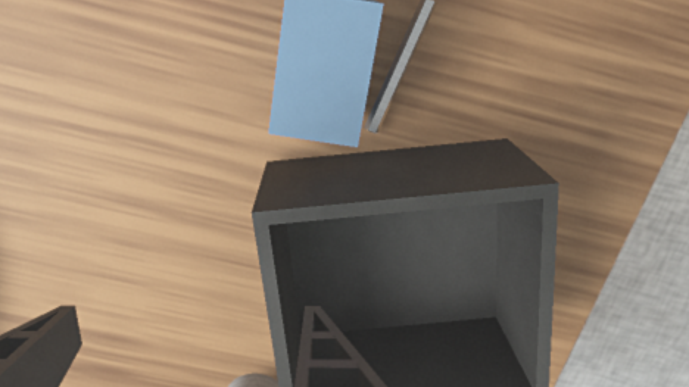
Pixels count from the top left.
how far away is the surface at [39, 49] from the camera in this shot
Close to 0.237 m.
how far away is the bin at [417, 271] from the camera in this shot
Close to 0.278 m.
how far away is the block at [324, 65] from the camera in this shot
Close to 0.197 m.
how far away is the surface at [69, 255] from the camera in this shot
Close to 0.272 m.
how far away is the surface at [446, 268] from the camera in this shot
Close to 0.278 m.
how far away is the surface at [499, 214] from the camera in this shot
Close to 0.264 m.
